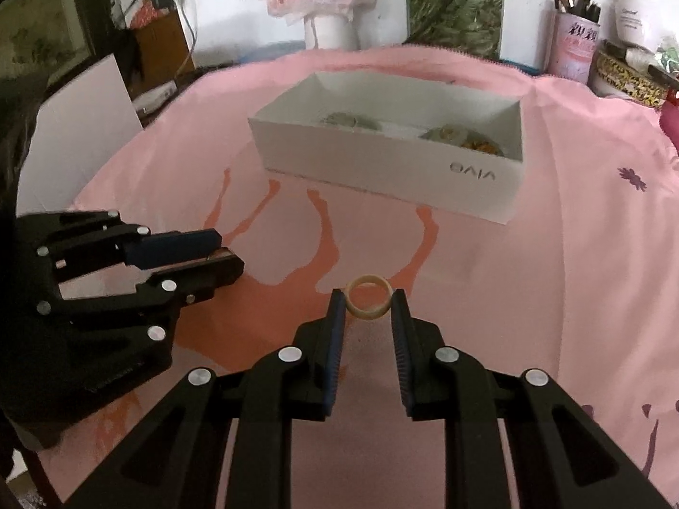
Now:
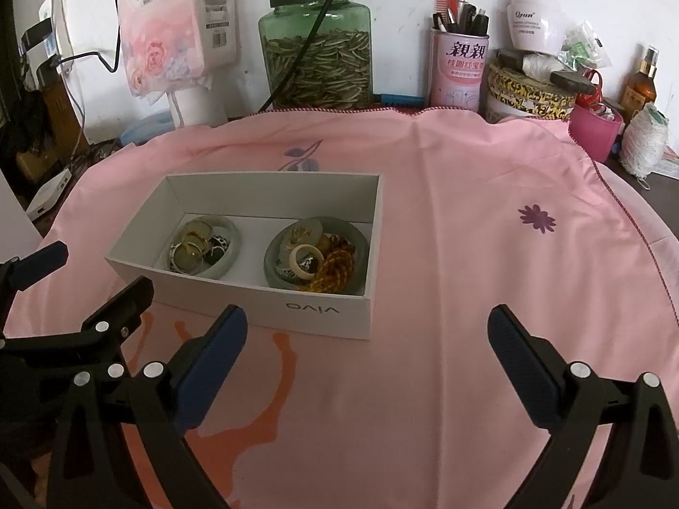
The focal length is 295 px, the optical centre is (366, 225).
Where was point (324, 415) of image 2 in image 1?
[461, 281]
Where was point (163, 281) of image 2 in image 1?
[317, 138]
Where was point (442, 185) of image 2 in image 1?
[558, 134]
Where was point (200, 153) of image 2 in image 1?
[338, 70]
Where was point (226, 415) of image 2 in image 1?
[354, 272]
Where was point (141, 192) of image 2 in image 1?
[268, 96]
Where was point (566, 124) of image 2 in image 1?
[658, 115]
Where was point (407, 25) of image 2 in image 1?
[531, 3]
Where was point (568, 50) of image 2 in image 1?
[662, 52]
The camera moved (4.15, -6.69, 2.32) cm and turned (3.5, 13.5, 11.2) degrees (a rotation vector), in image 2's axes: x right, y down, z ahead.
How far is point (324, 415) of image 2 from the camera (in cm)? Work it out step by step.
Same point in image 1: (461, 281)
Lens distortion: too large to triangulate
Estimated depth: about 12.8 cm
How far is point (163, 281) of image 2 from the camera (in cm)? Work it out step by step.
Same point in image 1: (317, 138)
Lens distortion: too large to triangulate
Estimated depth: about 14.4 cm
